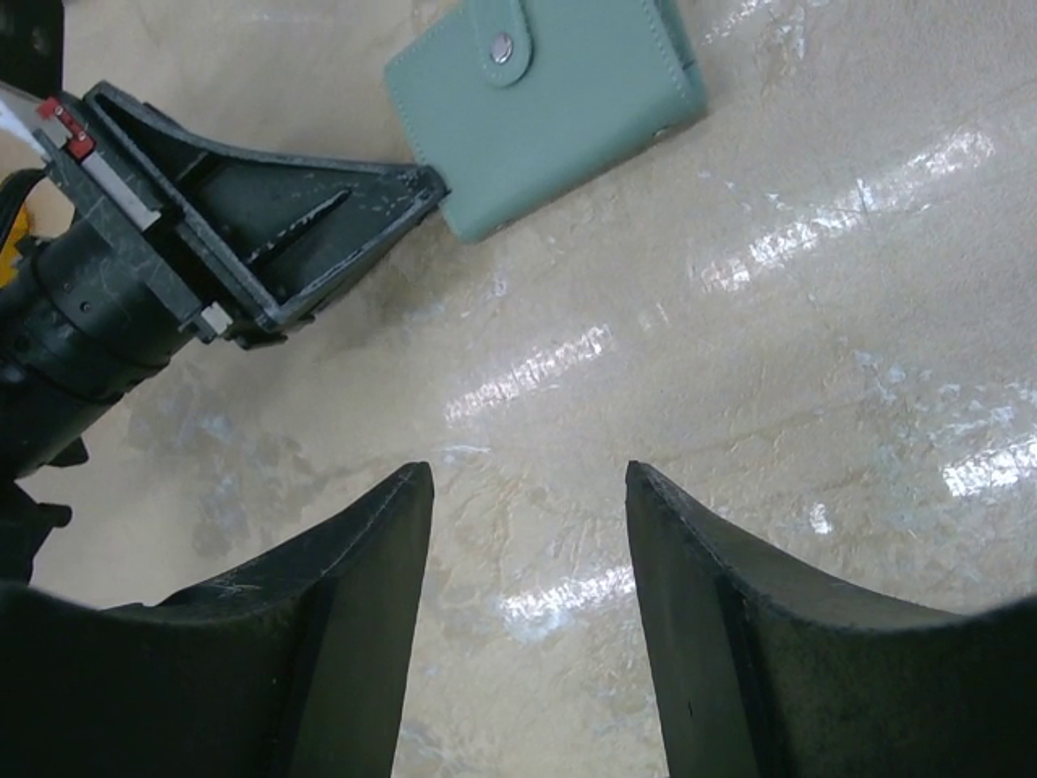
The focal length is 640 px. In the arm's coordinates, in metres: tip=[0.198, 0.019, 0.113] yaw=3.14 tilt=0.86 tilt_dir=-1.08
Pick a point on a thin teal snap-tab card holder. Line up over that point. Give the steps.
Thin teal snap-tab card holder: pixel (524, 96)
Going straight down, the gripper lands at: (662, 410)
Gap right in the picture ≈ -0.043 m
Gap up in the picture ≈ 0.111 m
Picture right, in the arm's axes = (cos(yaw), sin(yaw)) = (cos(3.14), sin(3.14)) = (-1.000, 0.002)
Picture up, in the arm's axes = (-sin(yaw), cos(yaw)) = (-0.002, -1.000)
Move = gap right × picture right + gap up × picture up = -0.043 × (-1.000, 0.002) + 0.111 × (-0.002, -1.000) = (0.043, -0.111) m
New position = tip + move = (0.198, 0.019) + (0.043, -0.111) = (0.241, -0.092) m
Distance to move = √(0.043² + (-0.111)²) = 0.119 m
Lined up already (within 0.02 m)? 0.119 ≥ 0.02, so no
